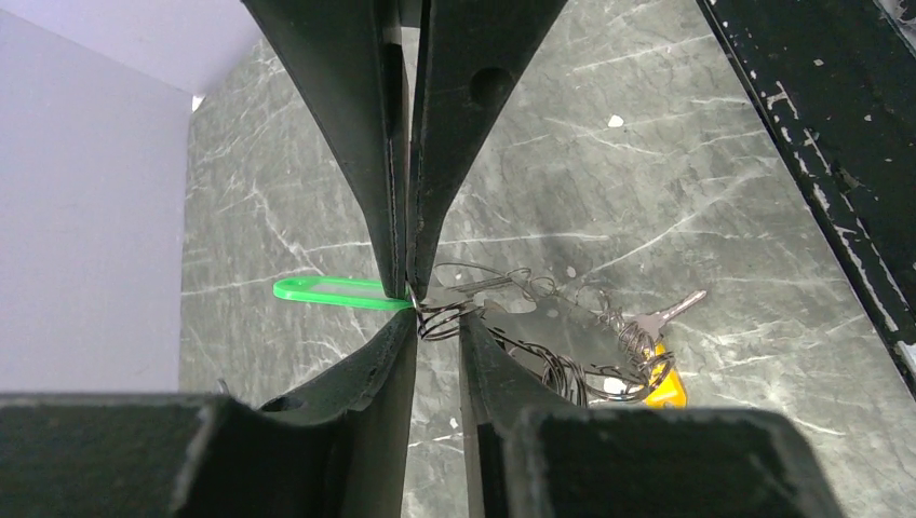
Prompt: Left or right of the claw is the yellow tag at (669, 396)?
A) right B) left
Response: A

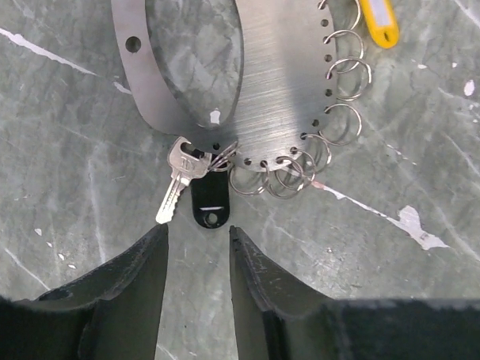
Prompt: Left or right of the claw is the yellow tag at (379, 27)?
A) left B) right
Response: B

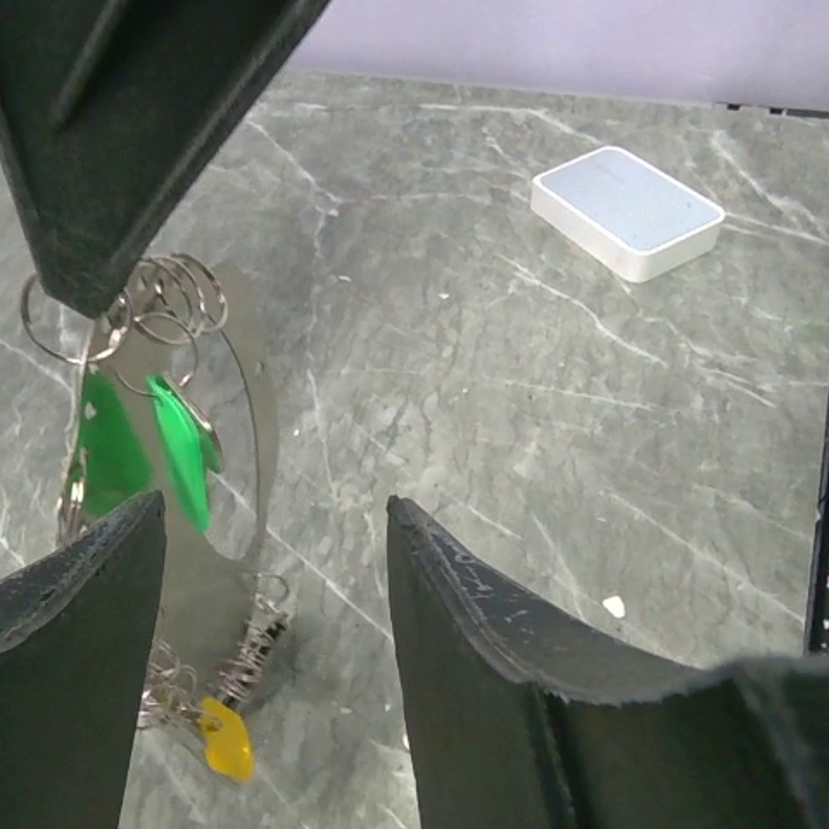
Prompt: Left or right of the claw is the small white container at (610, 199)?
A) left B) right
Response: B

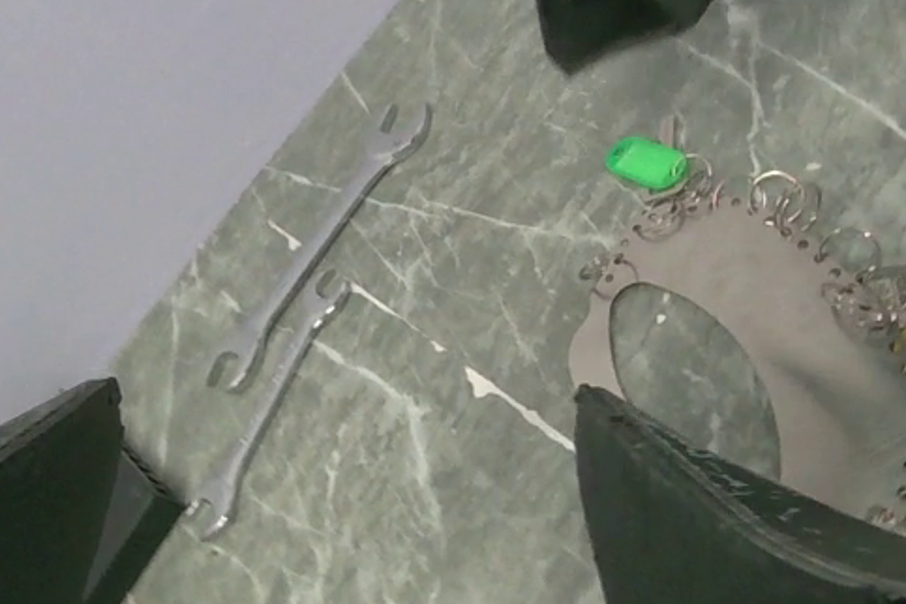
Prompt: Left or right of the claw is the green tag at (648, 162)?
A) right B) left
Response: A

